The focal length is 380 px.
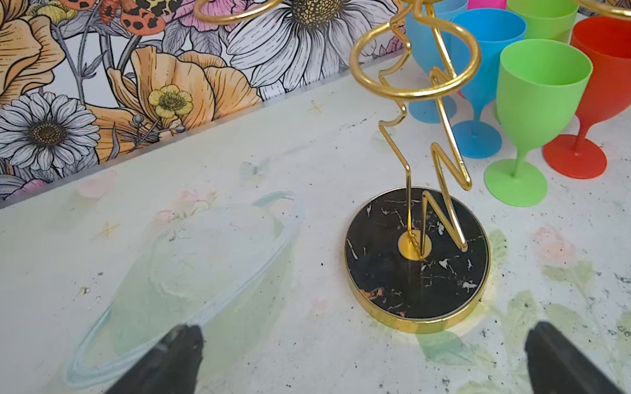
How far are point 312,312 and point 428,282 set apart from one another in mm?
120

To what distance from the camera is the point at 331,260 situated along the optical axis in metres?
0.445

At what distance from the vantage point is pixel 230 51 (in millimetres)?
612

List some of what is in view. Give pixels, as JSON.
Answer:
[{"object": "red wine glass", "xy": [610, 69]}]

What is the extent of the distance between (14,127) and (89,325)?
30.9 centimetres

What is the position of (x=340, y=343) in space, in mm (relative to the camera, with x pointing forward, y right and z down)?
(388, 27, 126)

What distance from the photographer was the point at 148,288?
471 millimetres

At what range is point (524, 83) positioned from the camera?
322 mm

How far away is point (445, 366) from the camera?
14.03 inches

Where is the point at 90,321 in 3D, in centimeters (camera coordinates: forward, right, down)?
(45.9, -23.0, 11.6)

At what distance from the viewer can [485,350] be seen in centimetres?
35.6

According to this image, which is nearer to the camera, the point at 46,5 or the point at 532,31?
the point at 532,31

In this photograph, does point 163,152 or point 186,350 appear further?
point 163,152

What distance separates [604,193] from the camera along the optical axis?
16.72 inches

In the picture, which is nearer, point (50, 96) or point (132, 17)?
point (132, 17)

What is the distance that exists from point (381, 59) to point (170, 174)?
0.424 meters

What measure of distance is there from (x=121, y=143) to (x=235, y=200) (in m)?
0.253

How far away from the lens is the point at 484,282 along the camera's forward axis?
0.370 m
